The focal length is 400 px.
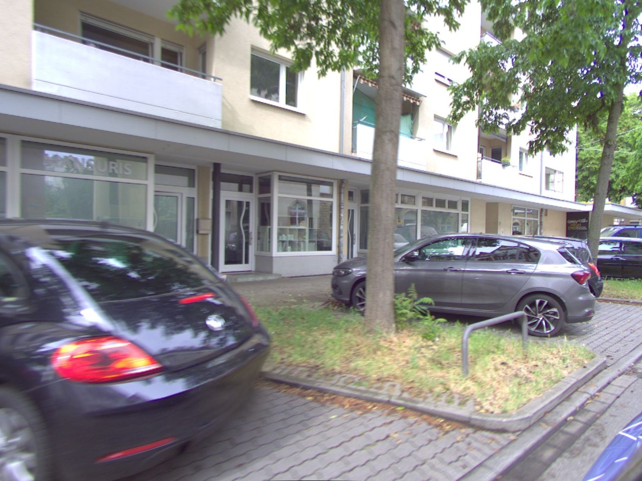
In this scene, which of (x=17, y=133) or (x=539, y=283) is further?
(x=17, y=133)

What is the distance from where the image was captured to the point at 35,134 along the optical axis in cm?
737

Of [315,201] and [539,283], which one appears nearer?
[539,283]

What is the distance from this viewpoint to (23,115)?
238 inches

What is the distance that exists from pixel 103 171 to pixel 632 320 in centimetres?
1063

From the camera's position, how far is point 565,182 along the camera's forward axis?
32.3 m

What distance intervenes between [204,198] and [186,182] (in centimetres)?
61

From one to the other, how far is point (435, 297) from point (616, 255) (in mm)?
8938

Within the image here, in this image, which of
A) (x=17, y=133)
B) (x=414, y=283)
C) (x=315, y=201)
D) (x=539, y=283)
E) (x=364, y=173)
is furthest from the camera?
(x=315, y=201)

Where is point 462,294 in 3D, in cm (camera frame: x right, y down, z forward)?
(226, 84, 644)

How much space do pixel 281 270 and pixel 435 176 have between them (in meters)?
6.36

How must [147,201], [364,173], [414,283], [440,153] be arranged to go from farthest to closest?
[440,153] > [364,173] > [147,201] > [414,283]

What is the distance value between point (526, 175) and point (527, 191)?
13.0 feet

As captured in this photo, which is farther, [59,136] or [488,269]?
[59,136]

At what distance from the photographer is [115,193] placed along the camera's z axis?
8320 mm

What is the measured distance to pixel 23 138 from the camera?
7.24 meters

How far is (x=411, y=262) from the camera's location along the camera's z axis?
6.74 m

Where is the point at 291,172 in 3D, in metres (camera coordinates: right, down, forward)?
(-0.86, -1.89, 11.40)

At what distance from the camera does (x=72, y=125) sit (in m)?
6.74

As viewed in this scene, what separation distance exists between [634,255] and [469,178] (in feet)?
23.8

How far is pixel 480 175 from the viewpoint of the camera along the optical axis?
730 inches

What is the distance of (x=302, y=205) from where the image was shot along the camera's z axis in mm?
12261

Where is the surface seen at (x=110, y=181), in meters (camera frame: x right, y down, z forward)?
(-4.42, -1.19, 8.23)
